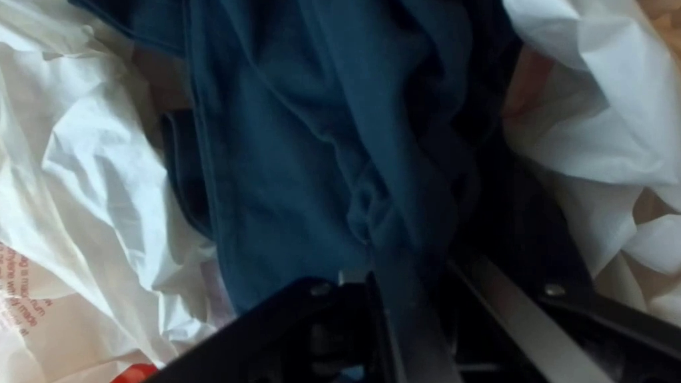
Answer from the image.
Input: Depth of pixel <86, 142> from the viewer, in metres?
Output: It's 0.17 m away.
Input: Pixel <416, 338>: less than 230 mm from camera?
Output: yes
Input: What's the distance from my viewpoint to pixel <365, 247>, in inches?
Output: Its depth is about 5 in.
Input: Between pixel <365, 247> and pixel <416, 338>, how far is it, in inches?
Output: Close to 2 in.
